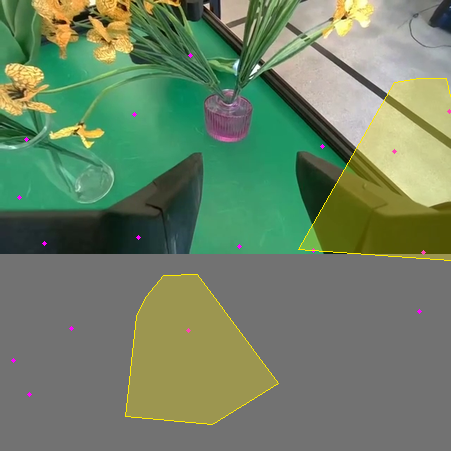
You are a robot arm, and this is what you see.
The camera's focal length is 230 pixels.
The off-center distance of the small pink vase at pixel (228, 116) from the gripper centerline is 0.7 cm to the left.
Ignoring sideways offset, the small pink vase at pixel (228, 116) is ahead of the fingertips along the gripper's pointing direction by 20.8 cm.
